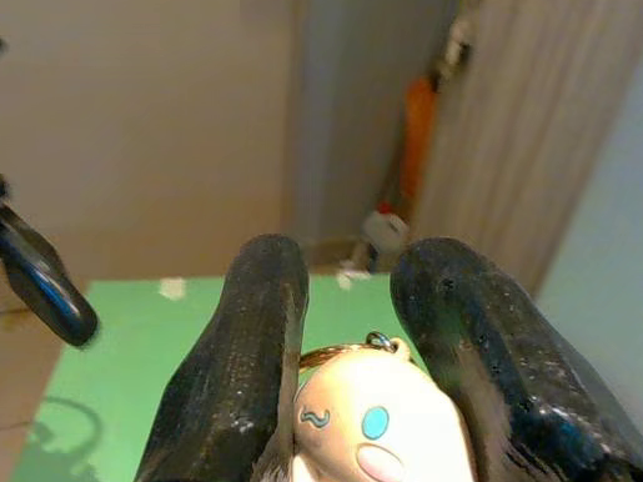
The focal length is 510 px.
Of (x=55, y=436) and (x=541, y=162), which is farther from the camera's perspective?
(x=541, y=162)

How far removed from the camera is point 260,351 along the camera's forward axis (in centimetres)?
6.4

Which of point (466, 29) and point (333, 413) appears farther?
point (466, 29)

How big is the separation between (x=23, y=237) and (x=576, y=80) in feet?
2.68

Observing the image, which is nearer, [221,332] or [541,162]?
[221,332]

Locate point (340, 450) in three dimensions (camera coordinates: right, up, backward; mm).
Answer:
(3, -30, -73)

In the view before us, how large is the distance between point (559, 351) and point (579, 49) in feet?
2.78

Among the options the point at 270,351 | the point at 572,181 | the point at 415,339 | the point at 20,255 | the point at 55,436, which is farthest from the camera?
the point at 572,181

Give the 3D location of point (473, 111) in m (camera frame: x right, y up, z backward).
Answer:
(0.304, 0.259, -0.990)

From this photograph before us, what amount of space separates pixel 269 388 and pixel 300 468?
0.91 inches

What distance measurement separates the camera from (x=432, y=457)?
69 millimetres

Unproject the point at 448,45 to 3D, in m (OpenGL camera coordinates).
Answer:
(0.252, 0.389, -0.979)

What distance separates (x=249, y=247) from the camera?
0.302 feet

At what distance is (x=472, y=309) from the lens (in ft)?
0.24

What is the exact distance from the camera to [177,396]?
62 mm

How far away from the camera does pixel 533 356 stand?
0.06 m

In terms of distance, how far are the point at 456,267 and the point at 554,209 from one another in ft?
2.80

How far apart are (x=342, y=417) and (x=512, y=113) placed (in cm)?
92.9

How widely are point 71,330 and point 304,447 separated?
14.5 cm

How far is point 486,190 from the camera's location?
3.238 feet

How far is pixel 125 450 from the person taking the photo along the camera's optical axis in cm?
49.2

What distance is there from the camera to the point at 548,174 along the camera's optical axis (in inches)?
33.32

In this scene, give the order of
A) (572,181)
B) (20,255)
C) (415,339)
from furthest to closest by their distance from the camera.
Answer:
(572,181), (20,255), (415,339)
